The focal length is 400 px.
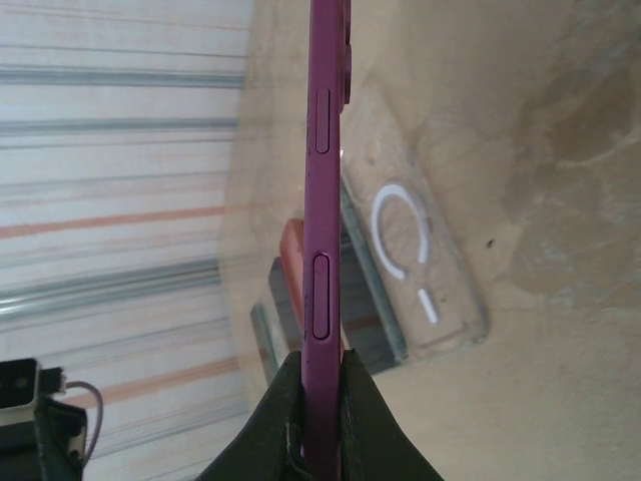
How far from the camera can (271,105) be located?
0.419 m

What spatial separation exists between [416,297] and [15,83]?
0.497 metres

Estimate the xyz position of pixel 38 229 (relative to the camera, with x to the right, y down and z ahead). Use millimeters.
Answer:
(-506, -15, 707)

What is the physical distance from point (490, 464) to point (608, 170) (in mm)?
144

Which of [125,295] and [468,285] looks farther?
[125,295]

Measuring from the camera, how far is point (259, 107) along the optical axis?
465 mm

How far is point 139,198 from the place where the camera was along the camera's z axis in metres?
0.710

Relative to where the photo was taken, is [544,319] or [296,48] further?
[296,48]

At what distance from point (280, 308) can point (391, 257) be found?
0.259 metres

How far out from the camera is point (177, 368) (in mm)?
956

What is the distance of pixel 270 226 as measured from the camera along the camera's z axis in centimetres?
49.3

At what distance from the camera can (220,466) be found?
5.6 centimetres

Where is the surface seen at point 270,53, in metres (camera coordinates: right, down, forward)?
(-0.048, -0.187, 0.399)

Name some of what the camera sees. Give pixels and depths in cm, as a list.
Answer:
- phone (323,200): 8.5 cm

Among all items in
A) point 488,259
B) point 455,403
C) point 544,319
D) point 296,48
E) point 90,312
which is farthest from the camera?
point 90,312

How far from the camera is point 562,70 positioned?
0.128 metres

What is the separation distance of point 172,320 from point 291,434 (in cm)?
101.7

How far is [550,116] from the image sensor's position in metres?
0.134
